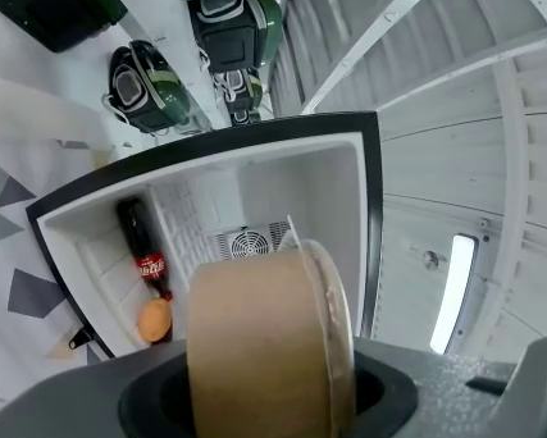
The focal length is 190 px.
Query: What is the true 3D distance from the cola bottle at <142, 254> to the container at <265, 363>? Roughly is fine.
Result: Approx. 15 in
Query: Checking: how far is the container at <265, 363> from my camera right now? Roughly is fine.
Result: Approx. 3 in
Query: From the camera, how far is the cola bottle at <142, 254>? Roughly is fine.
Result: Approx. 13 in
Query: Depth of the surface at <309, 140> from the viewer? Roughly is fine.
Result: Approx. 7 in
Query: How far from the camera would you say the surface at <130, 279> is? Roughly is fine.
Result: Approx. 12 in
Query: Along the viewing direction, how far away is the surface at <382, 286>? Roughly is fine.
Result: Approx. 115 in
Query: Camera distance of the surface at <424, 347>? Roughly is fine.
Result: Approx. 72 in
